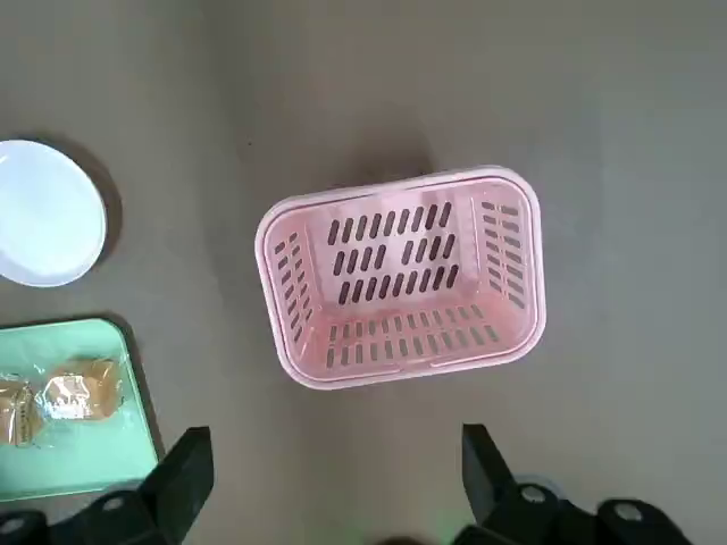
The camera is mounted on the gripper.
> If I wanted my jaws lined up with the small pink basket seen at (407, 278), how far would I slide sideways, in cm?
Around 6.3 centimeters right.
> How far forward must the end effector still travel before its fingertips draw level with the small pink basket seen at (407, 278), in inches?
The small pink basket seen at (407, 278): 17.1 inches.
